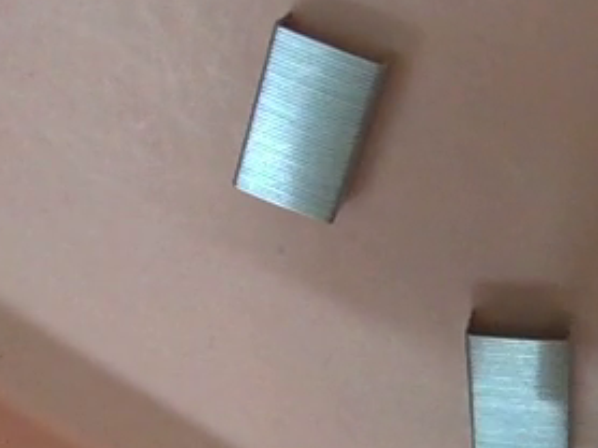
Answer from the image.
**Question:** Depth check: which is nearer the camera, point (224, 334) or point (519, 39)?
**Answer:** point (519, 39)

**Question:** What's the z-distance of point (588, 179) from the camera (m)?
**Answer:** around 0.091 metres

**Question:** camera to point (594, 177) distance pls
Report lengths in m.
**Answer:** around 0.091 metres

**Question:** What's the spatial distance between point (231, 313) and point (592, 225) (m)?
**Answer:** around 0.049 metres

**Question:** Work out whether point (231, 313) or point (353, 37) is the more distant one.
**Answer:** point (231, 313)

